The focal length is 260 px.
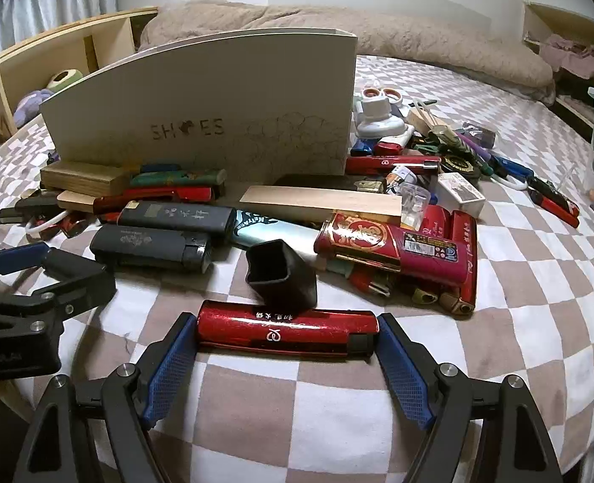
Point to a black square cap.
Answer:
(281, 274)

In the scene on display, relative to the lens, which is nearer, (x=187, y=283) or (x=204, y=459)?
(x=204, y=459)

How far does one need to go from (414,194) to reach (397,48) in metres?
0.945

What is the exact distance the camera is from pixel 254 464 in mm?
70

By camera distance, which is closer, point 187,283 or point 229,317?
point 229,317

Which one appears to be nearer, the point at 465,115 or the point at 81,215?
the point at 81,215

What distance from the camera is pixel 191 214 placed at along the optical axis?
14.1 centimetres

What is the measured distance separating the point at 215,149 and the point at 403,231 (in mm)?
146

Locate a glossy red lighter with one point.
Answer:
(285,329)

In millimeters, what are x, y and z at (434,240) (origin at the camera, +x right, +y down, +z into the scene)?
(68, -1, 117)

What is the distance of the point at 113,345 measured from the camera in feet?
0.325

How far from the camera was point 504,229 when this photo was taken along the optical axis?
0.156 meters

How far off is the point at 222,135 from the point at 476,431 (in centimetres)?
23.2

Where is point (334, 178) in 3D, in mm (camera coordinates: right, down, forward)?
(25, -42, 170)

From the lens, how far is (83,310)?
0.305ft

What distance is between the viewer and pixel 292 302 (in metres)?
0.108

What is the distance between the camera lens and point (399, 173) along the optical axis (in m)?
0.174

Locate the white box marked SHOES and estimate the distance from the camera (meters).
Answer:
(209, 96), 0.152 meters

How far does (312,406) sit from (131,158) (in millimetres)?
233

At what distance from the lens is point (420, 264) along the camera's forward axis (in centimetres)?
11.2
